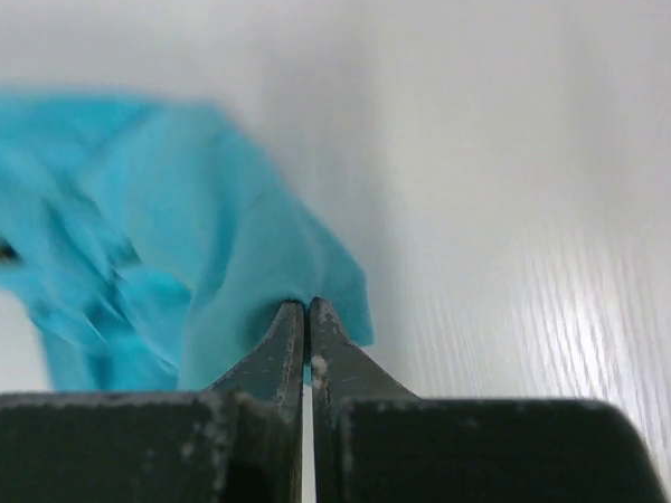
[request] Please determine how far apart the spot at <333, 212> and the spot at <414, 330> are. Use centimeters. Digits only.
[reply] 8.2
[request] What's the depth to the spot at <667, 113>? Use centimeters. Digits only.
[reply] 24.6
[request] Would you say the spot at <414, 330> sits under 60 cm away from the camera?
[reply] yes
